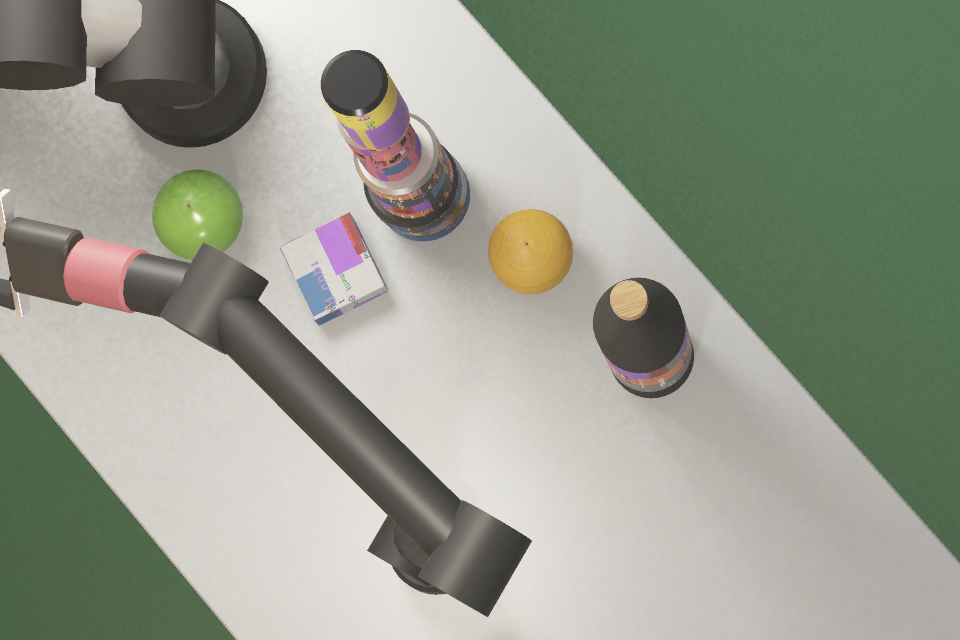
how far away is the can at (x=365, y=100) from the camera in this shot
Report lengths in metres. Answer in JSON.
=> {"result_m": 2.52}
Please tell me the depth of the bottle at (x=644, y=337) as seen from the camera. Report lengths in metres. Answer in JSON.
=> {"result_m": 2.69}
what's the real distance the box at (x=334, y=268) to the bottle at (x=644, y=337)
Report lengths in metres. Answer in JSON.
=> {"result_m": 0.37}
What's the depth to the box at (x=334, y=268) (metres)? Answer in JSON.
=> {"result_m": 2.94}
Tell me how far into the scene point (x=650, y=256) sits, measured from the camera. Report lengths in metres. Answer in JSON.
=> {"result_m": 2.93}
